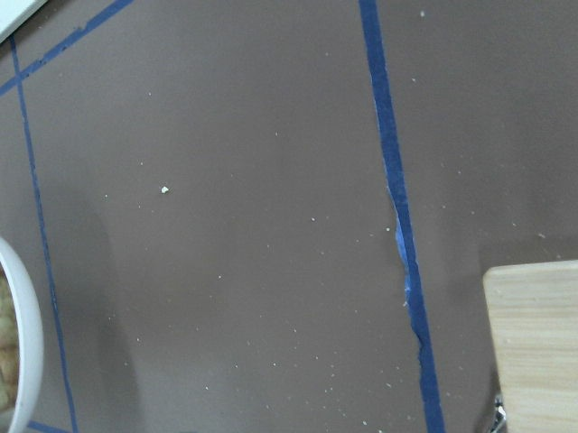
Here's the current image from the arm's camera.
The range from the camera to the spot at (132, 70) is 35 centimeters.
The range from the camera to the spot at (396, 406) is 24 centimeters.
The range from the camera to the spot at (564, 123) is 19 centimeters.
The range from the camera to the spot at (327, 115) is 25 centimeters.
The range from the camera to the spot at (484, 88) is 20 centimeters.
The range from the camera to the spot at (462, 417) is 22 centimeters.
